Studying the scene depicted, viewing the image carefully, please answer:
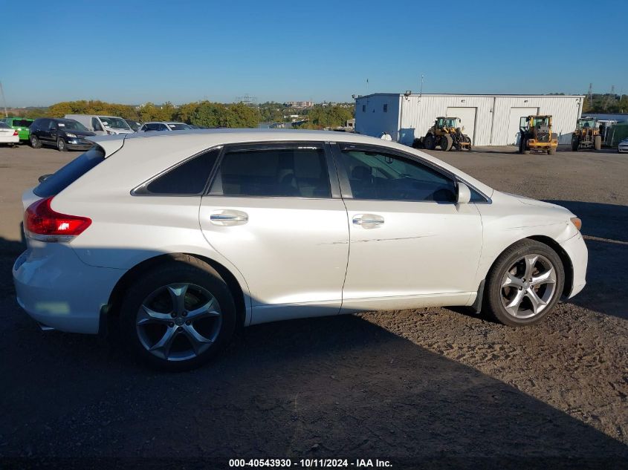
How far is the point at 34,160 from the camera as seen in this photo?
19547 mm

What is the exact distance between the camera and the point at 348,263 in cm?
374

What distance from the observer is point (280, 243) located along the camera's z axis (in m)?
3.56

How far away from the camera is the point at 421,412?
10.2ft

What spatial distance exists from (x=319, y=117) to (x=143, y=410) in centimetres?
5719

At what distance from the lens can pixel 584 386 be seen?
3.43m

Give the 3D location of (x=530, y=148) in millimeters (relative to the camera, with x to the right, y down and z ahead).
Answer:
(13399, -5387, 30938)

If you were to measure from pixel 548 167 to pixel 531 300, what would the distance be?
20.5 m

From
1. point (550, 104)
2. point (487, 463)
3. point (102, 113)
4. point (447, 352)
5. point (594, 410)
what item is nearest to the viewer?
point (487, 463)

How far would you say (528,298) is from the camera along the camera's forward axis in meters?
4.32

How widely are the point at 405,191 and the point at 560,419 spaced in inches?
76.6

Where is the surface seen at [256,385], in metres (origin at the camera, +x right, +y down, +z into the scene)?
(-0.40, 1.03, 3.40)

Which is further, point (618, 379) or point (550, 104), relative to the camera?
point (550, 104)

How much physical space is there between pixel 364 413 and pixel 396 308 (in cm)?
115

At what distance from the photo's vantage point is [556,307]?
4.84m

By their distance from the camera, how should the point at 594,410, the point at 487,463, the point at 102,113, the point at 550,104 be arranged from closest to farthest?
the point at 487,463 < the point at 594,410 < the point at 550,104 < the point at 102,113

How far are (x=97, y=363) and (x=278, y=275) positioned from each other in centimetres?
147

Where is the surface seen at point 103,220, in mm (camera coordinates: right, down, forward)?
(-1376, -92, 3268)

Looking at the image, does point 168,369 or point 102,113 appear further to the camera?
point 102,113

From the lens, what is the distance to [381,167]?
418cm

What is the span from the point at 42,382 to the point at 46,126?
25.6 meters

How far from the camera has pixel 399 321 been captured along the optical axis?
14.7 feet

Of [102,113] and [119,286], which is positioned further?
[102,113]
